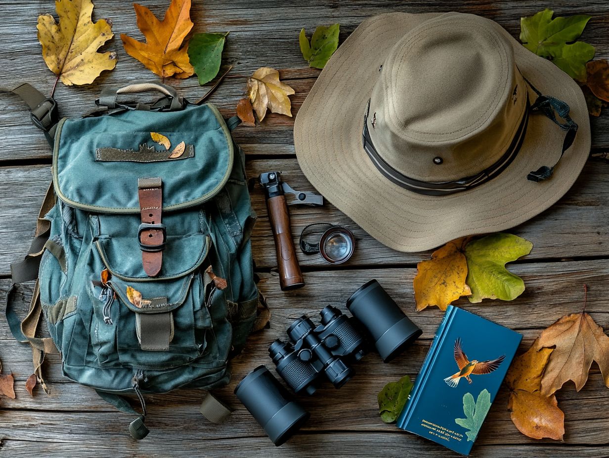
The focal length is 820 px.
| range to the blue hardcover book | 1005mm. |
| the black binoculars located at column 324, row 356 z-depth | 993mm. |
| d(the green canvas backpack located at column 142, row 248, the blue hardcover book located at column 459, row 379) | 413mm. |
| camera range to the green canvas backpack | 956mm. |
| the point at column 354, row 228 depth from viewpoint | 1066mm. |
